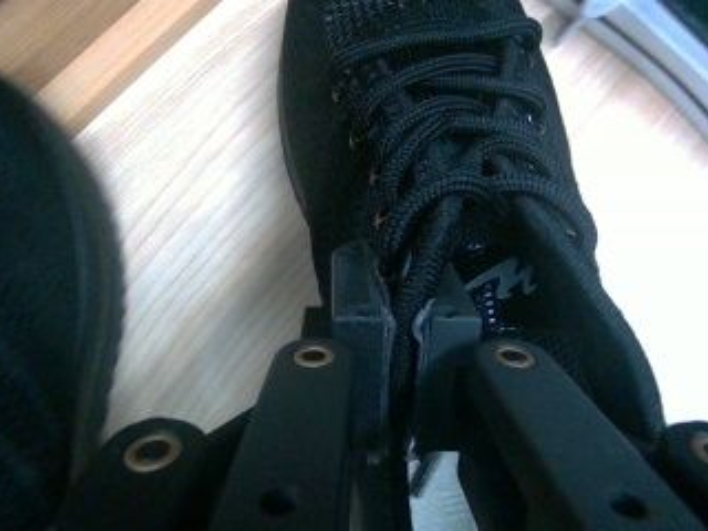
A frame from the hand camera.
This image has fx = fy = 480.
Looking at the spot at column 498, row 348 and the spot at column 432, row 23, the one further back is the spot at column 432, row 23.
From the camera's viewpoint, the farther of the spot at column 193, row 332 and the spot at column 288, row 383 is the spot at column 193, row 332.
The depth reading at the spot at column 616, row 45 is 20.2 centimeters.
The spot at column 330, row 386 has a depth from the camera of 6.8 centimeters.
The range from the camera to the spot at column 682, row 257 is 19.0 centimeters.
